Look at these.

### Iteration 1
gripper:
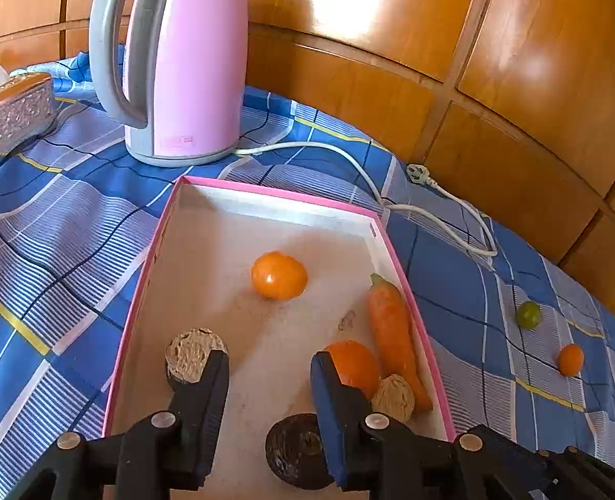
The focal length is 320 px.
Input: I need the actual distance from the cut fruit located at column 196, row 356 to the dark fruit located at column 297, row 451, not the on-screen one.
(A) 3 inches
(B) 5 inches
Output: (A) 3 inches
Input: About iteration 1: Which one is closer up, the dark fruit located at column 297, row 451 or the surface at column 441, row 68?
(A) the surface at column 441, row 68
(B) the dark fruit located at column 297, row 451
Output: (B) the dark fruit located at column 297, row 451
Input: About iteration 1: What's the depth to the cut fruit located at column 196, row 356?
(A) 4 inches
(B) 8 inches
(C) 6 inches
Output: (C) 6 inches

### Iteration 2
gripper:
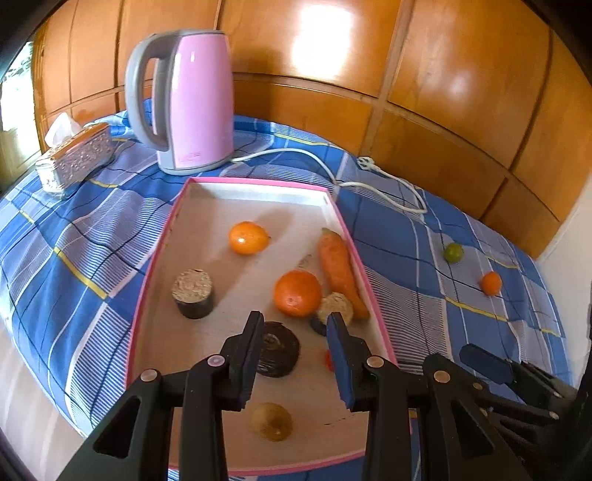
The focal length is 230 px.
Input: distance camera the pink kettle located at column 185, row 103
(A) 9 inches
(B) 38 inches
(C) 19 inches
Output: (A) 9 inches

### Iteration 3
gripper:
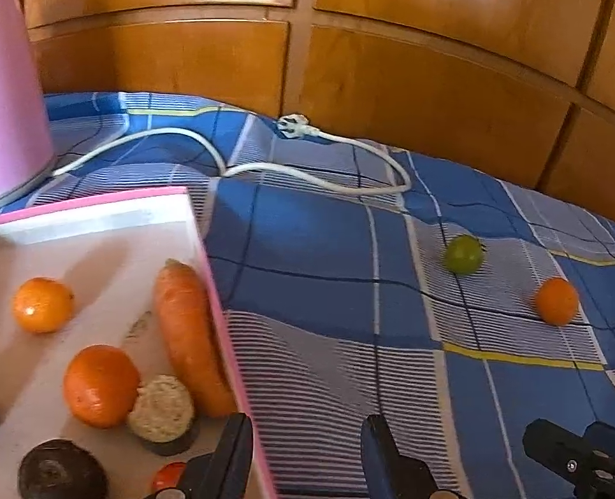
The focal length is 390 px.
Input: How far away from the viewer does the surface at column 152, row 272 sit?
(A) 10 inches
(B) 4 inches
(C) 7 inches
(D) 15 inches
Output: (A) 10 inches
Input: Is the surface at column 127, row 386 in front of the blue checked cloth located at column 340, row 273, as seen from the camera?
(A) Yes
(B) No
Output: (A) Yes
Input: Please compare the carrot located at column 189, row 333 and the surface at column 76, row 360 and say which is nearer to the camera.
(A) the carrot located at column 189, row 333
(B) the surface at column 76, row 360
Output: (B) the surface at column 76, row 360
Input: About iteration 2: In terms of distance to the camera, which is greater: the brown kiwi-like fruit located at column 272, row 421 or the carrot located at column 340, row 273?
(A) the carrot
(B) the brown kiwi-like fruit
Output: (A) the carrot

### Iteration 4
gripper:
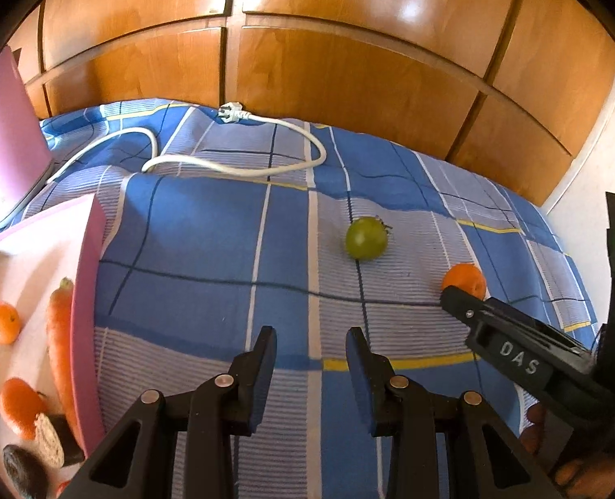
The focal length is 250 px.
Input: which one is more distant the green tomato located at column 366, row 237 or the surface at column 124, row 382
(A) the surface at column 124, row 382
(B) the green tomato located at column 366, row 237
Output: (B) the green tomato located at column 366, row 237
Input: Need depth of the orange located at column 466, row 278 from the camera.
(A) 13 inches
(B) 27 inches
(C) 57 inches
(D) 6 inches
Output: (D) 6 inches

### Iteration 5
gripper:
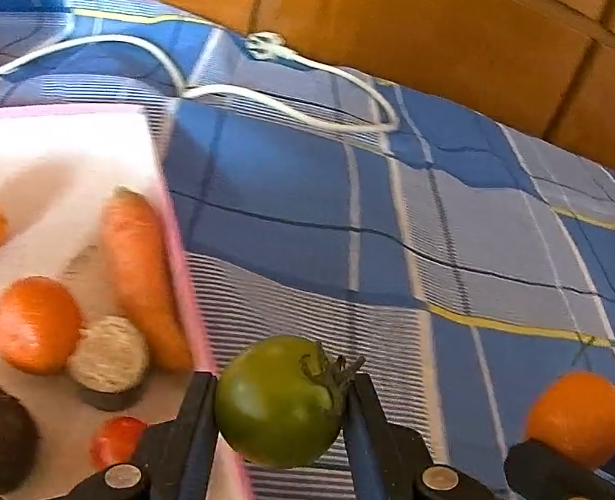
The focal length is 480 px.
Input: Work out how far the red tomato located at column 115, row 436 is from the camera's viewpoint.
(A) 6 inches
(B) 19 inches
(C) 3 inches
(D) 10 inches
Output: (A) 6 inches
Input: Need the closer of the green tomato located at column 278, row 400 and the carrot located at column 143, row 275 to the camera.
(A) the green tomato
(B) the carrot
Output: (A) the green tomato
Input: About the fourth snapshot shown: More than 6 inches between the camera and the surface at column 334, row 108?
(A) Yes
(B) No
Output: (A) Yes
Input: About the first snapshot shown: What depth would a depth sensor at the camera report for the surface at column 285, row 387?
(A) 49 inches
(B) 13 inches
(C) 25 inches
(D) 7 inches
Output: (D) 7 inches
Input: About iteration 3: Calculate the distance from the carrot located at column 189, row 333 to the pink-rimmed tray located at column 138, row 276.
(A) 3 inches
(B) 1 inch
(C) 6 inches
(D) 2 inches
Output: (A) 3 inches
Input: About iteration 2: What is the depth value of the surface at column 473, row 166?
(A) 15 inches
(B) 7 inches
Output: (A) 15 inches
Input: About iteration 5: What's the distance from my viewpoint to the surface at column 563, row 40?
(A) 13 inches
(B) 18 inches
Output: (B) 18 inches
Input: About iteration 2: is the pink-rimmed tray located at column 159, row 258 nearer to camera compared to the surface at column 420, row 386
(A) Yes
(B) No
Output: (B) No
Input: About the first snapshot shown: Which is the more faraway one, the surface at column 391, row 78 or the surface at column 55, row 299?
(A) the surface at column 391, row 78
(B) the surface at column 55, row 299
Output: (A) the surface at column 391, row 78
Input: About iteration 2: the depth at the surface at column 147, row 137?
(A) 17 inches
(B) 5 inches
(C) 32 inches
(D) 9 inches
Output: (D) 9 inches
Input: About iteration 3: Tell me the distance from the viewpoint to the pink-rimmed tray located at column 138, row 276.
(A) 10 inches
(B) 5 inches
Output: (A) 10 inches
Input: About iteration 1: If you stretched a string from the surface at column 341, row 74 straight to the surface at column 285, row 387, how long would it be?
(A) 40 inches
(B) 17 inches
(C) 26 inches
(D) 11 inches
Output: (B) 17 inches
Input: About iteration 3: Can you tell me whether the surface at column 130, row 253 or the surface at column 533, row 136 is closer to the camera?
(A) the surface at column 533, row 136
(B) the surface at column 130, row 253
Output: (B) the surface at column 130, row 253
